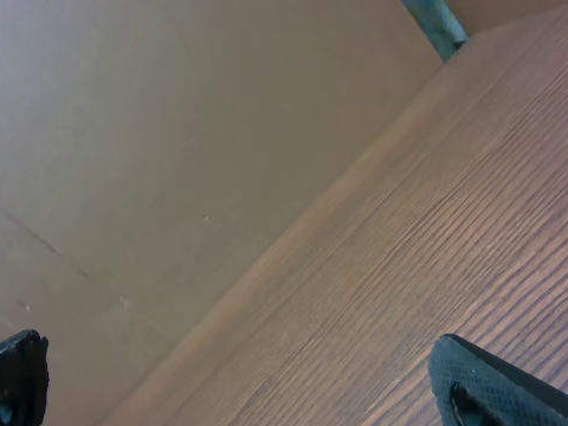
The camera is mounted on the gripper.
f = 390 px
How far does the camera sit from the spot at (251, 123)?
59.7 centimeters
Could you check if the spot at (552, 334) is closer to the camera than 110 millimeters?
no
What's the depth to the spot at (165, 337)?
62.9 centimeters
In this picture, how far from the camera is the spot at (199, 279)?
62.3 centimeters
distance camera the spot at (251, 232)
63.0 centimeters
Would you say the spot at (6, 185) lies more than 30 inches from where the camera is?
no
